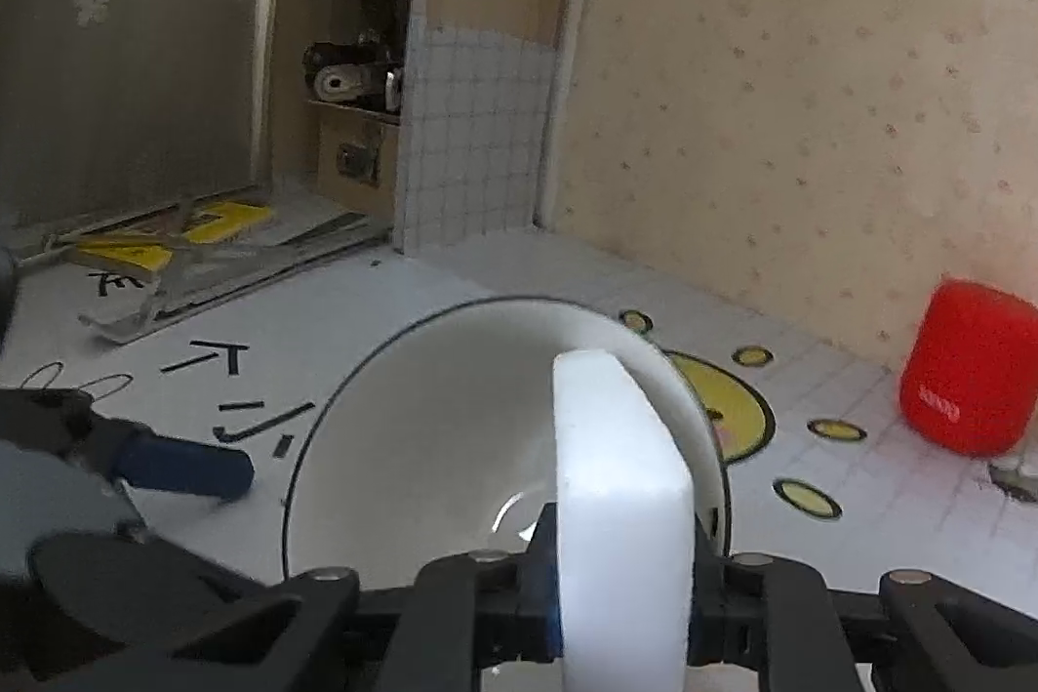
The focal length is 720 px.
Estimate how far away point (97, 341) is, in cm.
31.1
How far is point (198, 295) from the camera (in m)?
0.354
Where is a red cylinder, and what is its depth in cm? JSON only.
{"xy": [985, 346], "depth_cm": 32.8}
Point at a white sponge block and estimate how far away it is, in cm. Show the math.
Location: (621, 477)
Endpoints: (557, 539), (693, 535)
Size in the image = √((693 − 557)² + (539 − 535)²) = 136 px
Actual size ≈ 1.7 cm
Distance = focal length × actual size / size in the image = 720 × 1.7 / 136 = 9.0 cm
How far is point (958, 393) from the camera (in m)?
0.339
